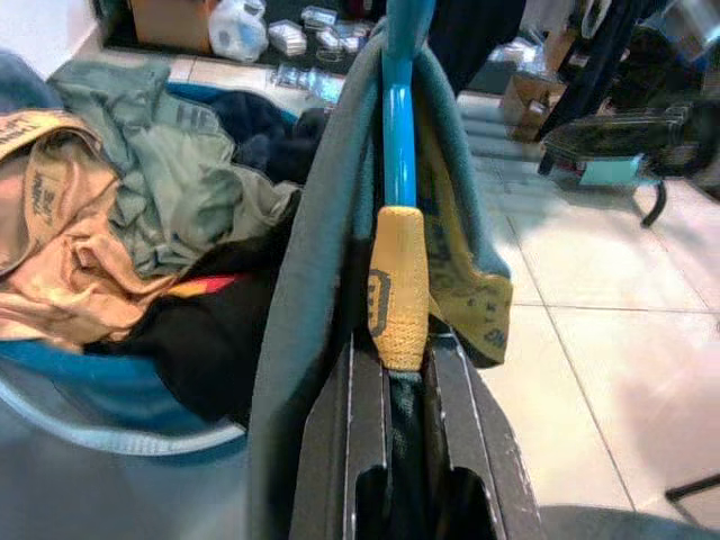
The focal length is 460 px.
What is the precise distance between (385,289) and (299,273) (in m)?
0.02

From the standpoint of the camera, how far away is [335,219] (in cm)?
10.1

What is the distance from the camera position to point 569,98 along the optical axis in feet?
4.22

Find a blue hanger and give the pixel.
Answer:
[396, 124]

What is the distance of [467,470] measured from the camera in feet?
0.21

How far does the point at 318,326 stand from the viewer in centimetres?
9.7

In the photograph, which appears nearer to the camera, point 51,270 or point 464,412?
point 464,412

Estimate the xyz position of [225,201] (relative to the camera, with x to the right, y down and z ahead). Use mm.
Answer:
(-100, -49, 330)

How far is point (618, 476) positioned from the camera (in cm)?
98.4

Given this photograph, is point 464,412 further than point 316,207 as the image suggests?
No

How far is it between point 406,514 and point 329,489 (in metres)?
0.02

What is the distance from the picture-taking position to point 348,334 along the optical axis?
0.328 ft

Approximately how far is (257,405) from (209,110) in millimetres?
397

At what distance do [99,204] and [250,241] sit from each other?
0.480ft

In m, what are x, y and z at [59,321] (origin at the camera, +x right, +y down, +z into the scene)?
(-0.194, 0.033, 0.289)

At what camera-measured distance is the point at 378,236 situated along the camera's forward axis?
95 millimetres

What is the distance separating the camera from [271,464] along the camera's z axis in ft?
0.31

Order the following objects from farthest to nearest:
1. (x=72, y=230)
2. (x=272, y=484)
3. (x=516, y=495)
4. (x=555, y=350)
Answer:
(x=555, y=350), (x=72, y=230), (x=272, y=484), (x=516, y=495)
